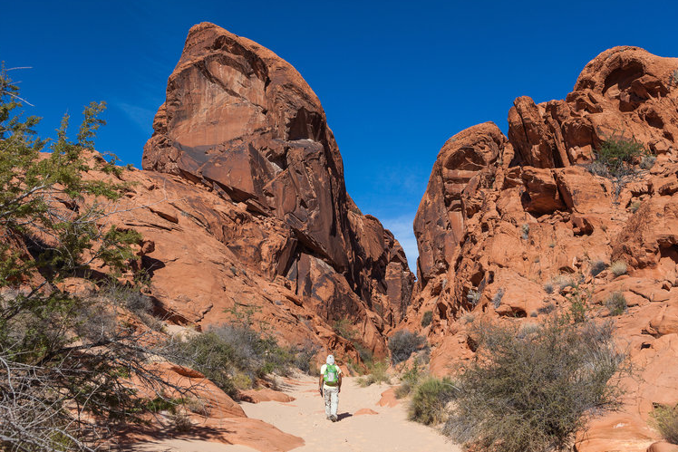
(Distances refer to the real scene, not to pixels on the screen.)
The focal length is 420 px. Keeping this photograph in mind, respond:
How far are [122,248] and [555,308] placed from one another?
1088cm

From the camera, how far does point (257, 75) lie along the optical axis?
38414 mm

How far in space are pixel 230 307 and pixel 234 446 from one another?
17.3 m

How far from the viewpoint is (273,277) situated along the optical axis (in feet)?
103

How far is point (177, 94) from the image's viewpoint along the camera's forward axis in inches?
1423

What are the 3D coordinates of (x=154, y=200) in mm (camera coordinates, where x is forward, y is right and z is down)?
(26404, -11603, -1600)

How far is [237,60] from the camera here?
37071 millimetres

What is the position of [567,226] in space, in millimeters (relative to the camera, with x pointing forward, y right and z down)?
(15393, 8437, -2)

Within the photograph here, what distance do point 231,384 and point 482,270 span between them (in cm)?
1122

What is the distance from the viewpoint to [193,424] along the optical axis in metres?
6.67

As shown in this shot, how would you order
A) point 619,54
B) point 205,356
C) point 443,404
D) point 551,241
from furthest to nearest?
point 619,54 → point 551,241 → point 205,356 → point 443,404

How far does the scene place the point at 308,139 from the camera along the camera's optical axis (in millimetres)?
39254

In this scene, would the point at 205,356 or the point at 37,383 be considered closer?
the point at 37,383

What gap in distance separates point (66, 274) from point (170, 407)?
263cm

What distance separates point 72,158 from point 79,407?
3.23m

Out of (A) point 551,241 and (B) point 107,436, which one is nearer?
(B) point 107,436

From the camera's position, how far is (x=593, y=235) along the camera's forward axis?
14.1 m

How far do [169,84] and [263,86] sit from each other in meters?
8.03

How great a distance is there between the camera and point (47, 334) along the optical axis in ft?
16.4

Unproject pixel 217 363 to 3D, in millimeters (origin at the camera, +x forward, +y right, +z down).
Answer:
(11528, -3314, 3770)

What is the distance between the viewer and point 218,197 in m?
32.2

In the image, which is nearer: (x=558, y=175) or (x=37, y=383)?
(x=37, y=383)

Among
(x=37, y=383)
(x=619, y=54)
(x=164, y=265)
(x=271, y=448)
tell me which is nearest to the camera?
(x=37, y=383)
